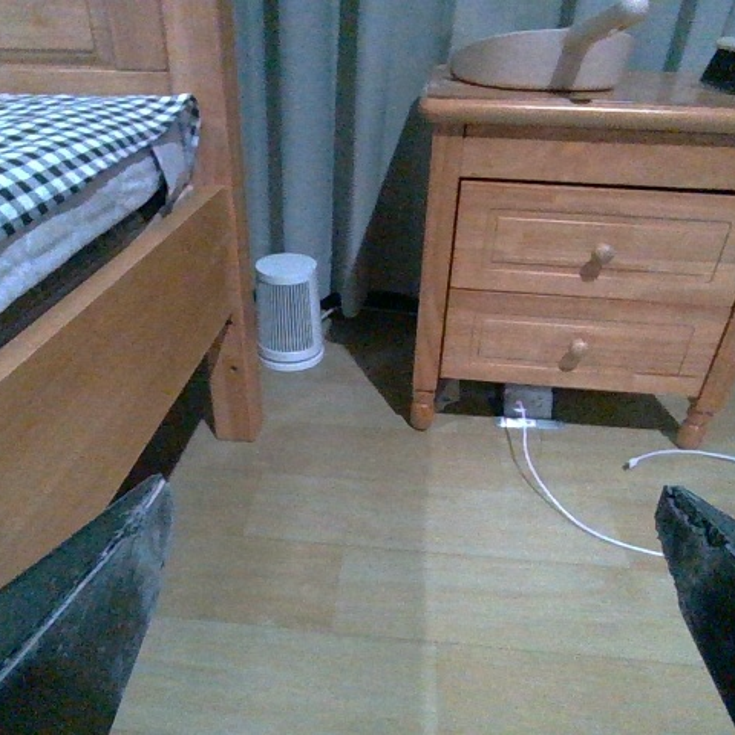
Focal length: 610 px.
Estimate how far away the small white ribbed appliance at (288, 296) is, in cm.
105.5
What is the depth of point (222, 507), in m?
0.81
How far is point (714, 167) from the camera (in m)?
0.70
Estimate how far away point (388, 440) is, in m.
0.94
